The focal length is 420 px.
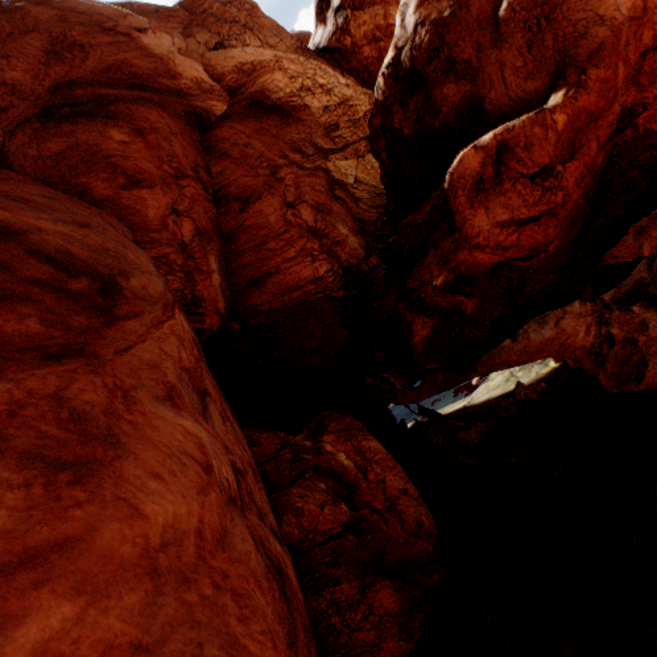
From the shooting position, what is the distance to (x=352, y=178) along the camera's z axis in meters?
20.3

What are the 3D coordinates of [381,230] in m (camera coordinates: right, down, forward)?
(2.54, -4.77, 20.04)

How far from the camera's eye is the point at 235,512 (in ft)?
28.4

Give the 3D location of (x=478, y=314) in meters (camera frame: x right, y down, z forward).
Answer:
(4.92, -0.50, 14.03)

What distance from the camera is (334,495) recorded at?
1382 cm

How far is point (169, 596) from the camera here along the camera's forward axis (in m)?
6.54

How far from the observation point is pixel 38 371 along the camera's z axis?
7709mm

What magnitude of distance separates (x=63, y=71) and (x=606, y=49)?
19.1 metres

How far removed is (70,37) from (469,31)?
16323mm

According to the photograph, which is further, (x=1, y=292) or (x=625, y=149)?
(x=625, y=149)

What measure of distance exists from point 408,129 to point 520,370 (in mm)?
35682

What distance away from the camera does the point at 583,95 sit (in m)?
9.93

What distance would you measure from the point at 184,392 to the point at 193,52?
71.2 feet

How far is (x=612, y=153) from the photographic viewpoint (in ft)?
41.9

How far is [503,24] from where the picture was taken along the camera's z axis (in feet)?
35.9

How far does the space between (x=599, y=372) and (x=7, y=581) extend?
16.7 metres

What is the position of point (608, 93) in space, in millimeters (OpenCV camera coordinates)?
(6964, -5880, 10278)

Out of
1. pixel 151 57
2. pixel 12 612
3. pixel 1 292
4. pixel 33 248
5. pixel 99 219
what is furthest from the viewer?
pixel 151 57

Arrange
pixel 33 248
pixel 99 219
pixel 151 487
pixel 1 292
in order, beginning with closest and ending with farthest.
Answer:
1. pixel 151 487
2. pixel 1 292
3. pixel 33 248
4. pixel 99 219

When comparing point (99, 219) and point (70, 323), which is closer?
point (70, 323)

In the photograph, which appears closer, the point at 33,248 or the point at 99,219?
the point at 33,248

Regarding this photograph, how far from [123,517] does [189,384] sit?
4.18 m

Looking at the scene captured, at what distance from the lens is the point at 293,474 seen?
46.4ft
